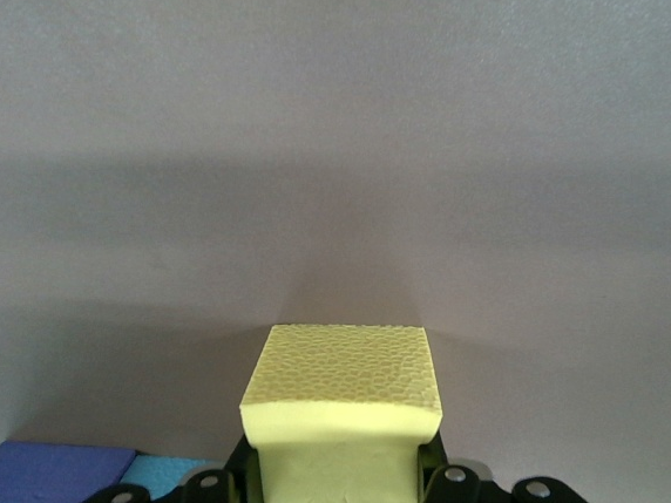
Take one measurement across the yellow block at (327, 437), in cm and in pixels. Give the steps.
Physical size ≈ 5.2 cm
Endpoints: (249, 437), (431, 437)
Size in pixels = 431 - 249 = 182 px
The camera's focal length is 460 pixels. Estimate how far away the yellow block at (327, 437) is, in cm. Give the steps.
Distance from the camera = focal length · physical size / size in pixels = 460 · 5.2 / 182 = 13.1 cm
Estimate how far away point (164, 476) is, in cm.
20.3
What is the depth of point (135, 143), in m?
0.16
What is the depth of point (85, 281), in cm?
17.8
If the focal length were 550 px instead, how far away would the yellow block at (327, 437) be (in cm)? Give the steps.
Distance from the camera = focal length · physical size / size in pixels = 550 · 5.2 / 182 = 15.7 cm
